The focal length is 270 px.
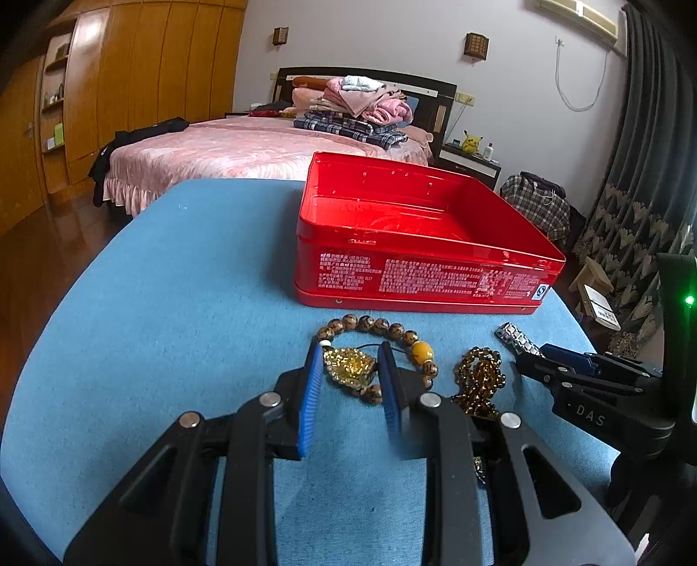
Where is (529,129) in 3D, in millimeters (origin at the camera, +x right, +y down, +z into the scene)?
(1486, -1303, 1566)

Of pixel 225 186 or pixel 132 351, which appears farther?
pixel 225 186

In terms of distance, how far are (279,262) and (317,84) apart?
5.875 feet

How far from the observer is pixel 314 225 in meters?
0.156

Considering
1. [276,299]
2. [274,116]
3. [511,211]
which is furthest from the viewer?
[274,116]

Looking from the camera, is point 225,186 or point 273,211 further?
point 225,186

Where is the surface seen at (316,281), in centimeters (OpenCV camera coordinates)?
(-2.3, -0.3, 18.2)

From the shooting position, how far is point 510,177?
169.8 cm

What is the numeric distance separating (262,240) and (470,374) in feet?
0.729

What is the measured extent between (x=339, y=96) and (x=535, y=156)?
1699 mm

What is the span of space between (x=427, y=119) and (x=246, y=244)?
2275 mm

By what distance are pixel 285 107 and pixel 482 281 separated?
8.478 ft

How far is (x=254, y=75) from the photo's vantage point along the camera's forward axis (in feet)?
7.816

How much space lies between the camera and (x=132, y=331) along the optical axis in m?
0.145

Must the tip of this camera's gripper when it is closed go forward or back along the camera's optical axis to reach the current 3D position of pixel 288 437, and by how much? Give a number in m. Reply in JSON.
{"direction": "back", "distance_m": 0.067}

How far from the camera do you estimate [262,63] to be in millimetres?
2248

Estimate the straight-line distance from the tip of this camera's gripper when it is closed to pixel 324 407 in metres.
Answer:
0.036

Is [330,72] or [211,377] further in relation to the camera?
[330,72]

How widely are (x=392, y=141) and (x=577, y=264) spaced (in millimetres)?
1781

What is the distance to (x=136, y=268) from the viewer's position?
0.196 metres

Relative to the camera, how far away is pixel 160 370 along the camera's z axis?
0.131m

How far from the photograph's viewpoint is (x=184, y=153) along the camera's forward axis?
2.239 ft

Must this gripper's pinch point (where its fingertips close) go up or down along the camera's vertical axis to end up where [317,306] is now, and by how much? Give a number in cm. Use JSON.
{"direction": "up", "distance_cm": 2.0}

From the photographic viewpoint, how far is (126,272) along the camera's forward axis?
189mm

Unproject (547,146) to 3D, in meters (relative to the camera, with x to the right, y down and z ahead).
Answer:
(1.646, -1.170, 1.555)

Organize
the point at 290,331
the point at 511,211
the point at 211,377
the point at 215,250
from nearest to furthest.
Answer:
the point at 211,377 → the point at 290,331 → the point at 215,250 → the point at 511,211

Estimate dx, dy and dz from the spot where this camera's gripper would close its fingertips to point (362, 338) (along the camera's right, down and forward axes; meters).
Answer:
(0.008, 0.001, 0.050)
